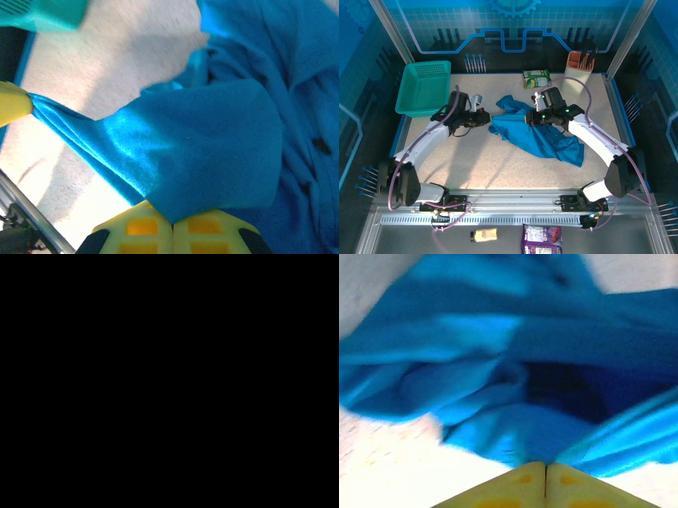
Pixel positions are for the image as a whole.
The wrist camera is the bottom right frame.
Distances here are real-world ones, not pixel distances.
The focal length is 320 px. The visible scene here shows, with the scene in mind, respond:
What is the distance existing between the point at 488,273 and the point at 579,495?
220 millimetres

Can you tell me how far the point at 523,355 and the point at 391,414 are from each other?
9.8cm

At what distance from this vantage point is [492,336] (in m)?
0.233

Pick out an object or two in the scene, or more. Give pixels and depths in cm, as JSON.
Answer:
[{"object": "t-shirt", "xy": [548, 356], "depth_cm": 21.9}]

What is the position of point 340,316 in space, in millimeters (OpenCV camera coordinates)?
(-113, -44, 225)

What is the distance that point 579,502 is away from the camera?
0.230ft

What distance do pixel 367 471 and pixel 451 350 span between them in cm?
10.1

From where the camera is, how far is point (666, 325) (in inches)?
7.82

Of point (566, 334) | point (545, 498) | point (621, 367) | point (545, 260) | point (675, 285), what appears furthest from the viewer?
point (675, 285)

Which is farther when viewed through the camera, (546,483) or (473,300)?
(473,300)

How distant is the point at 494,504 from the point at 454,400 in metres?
0.158

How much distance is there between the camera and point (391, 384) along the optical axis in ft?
0.758

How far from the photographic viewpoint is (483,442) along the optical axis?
24.6 centimetres

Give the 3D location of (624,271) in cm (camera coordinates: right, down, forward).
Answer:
(15.8, -15.0, 41.7)

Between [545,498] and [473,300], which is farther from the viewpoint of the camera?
[473,300]

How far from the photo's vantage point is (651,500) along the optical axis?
42.5cm

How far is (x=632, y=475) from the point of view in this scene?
401 mm

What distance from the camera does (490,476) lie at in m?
0.285
